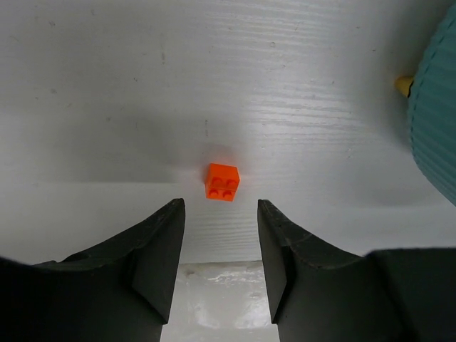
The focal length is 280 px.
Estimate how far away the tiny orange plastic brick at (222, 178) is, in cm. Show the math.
Physical span ~ 1.9 cm
Edge pixels: (220, 199), (224, 165)
Apparent span = sqrt((224 - 220)**2 + (199 - 165)**2) = 34 px
Depth = focal length * physical span / apparent span = 280 * 1.9 / 34 = 15.6 cm
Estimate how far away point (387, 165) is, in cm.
17.5
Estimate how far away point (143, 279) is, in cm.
8.3
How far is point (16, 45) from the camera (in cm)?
11.5
